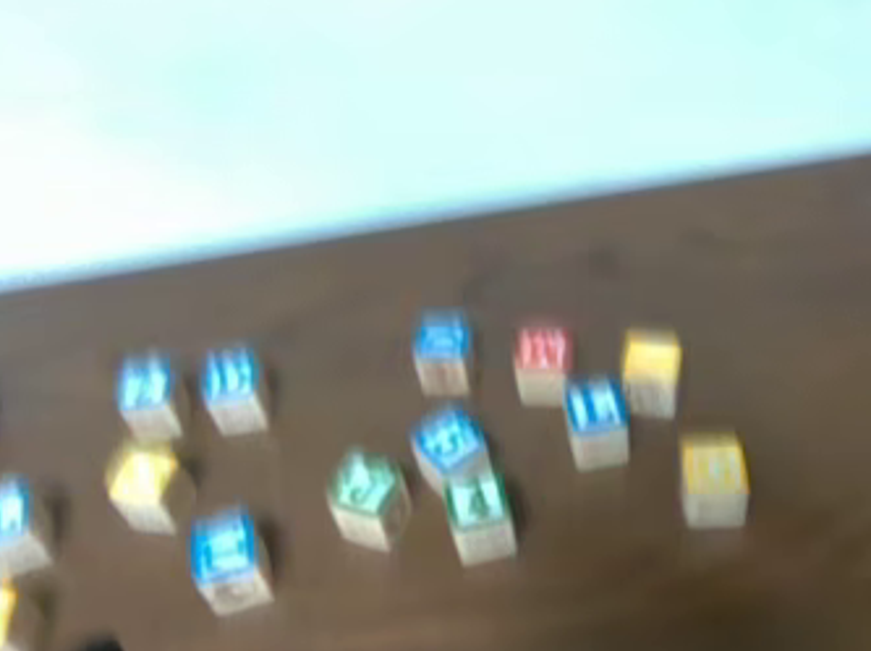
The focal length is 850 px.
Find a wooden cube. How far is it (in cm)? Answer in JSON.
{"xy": [655, 343], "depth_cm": 49.1}
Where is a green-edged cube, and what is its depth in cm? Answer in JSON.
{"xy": [479, 511], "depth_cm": 42.1}
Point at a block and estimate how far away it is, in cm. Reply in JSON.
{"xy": [228, 560], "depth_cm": 41.1}
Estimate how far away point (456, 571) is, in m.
0.432
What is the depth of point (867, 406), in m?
0.485
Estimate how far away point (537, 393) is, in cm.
50.2
